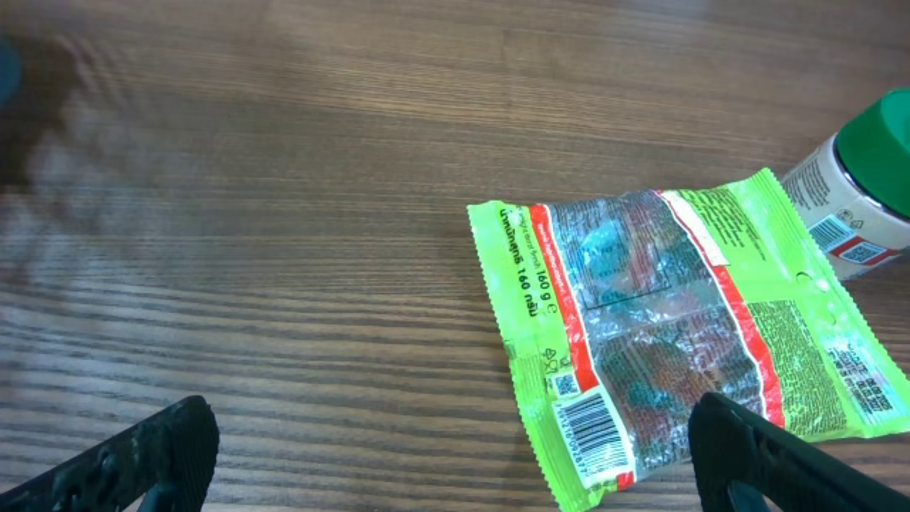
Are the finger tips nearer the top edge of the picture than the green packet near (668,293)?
No

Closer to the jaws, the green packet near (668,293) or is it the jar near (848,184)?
The green packet

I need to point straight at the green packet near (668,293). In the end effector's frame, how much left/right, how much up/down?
Right by 0.098 m / down by 0.036 m

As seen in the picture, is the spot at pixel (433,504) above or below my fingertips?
Below

